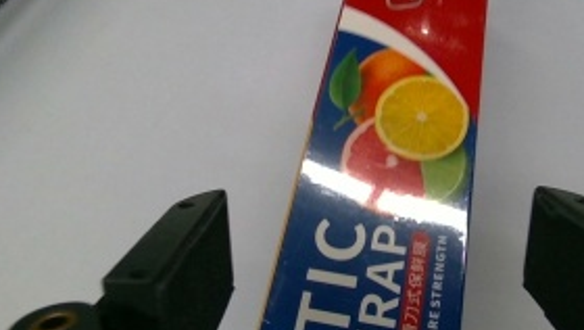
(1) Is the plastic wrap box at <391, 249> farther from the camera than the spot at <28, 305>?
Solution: no
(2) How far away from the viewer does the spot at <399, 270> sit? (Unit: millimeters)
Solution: 122 mm
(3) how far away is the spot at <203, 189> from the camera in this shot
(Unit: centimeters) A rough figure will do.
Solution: 21 cm
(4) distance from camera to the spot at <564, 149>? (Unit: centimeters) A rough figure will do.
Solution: 19 cm
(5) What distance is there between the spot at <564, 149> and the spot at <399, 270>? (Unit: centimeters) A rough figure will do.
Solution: 12 cm
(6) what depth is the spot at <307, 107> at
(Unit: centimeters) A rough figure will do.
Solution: 22 cm
